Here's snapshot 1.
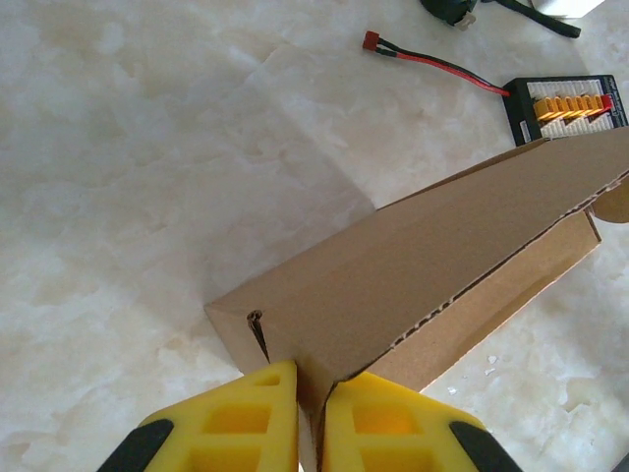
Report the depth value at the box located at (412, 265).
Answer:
10.4 cm
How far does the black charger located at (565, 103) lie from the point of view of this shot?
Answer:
36.4 cm
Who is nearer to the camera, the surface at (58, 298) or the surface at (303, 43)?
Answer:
The surface at (58, 298)
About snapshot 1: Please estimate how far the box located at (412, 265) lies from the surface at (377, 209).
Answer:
20.9 cm
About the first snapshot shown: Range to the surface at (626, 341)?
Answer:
37.3 cm
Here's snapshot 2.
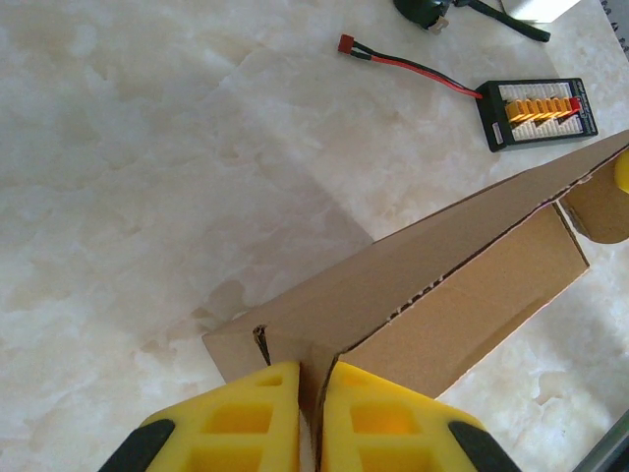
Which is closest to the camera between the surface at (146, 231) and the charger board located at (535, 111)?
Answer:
The surface at (146, 231)
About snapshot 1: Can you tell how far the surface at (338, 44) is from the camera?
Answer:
32.3 cm
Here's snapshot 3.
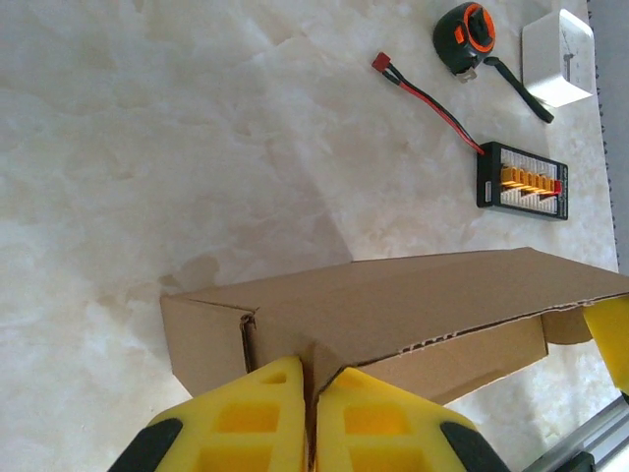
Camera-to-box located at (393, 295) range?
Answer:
12.1 cm
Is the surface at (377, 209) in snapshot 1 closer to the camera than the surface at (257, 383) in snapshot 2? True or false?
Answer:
False
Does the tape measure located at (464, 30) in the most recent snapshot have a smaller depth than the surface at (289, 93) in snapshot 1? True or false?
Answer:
False
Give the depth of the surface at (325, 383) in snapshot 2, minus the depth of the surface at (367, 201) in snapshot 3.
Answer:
-25.0 cm
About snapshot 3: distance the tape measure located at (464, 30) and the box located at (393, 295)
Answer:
32.9 cm
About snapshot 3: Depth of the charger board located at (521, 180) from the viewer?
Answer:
39.9 cm
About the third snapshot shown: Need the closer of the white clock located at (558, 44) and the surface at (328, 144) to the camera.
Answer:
The surface at (328, 144)
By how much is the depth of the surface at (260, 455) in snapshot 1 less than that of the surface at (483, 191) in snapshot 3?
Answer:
33.8 cm
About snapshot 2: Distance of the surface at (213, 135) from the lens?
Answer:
28.3 cm
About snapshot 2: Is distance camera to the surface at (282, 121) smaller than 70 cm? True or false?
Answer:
True
